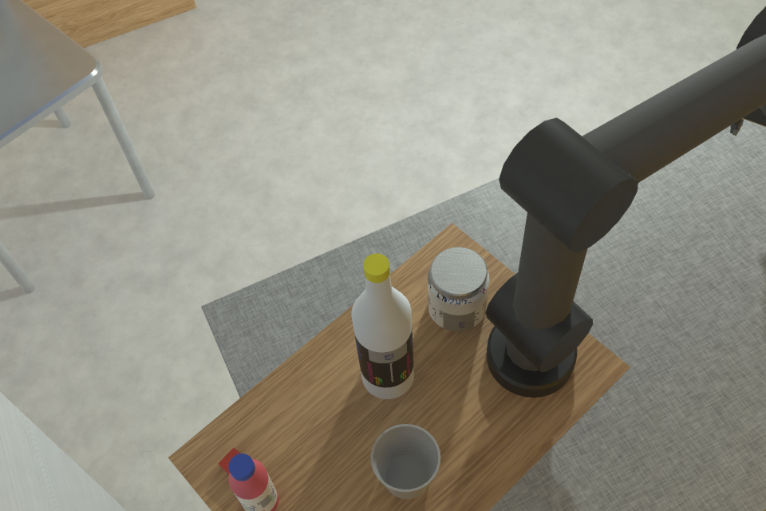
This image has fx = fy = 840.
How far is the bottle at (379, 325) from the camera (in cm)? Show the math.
Real size ≈ 7.2 cm
Edges: (354, 327), (411, 324)
Size in pixels = √((411 − 354)² + (327 − 324)²) = 57 px
Depth = focal length × real size / size in pixels = 840 × 7.2 / 57 = 106.1 cm
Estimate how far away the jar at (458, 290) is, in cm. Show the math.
Real size ≈ 12.5 cm
Edges: (458, 247), (458, 330)
Size in pixels = 330 − 247 = 83 px
Depth = focal length × real size / size in pixels = 840 × 12.5 / 83 = 126.5 cm
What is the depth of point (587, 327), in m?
1.106
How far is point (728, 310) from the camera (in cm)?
124.8
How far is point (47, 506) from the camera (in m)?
1.238
